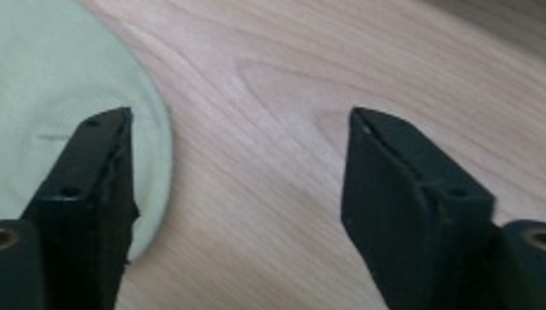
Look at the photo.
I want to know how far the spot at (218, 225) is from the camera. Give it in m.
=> 0.152 m.
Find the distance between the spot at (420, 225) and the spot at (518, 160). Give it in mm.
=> 94 mm.
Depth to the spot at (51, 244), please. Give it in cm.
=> 7.0 cm.
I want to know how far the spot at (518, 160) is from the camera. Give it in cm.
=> 15.7 cm.
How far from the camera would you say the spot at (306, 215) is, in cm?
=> 15.3 cm.
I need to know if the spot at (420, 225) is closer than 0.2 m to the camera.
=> Yes.
